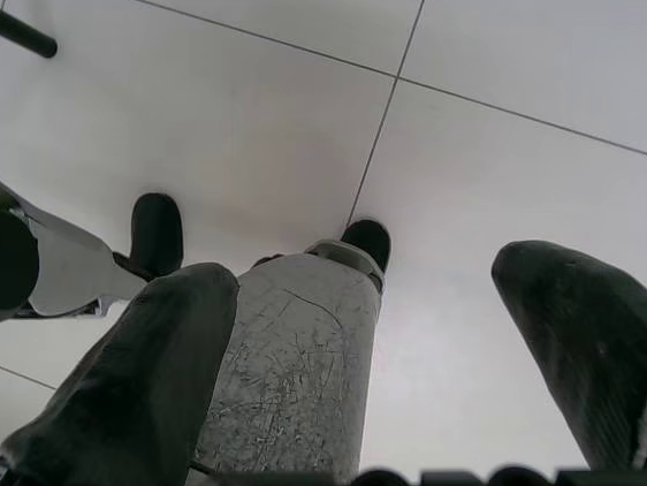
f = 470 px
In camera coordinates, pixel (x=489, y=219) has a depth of 56 cm.
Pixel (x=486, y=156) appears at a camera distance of 56 cm.
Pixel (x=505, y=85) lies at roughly 55 cm from the camera.
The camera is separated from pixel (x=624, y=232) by 54 cm.
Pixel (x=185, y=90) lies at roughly 61 cm from the camera.
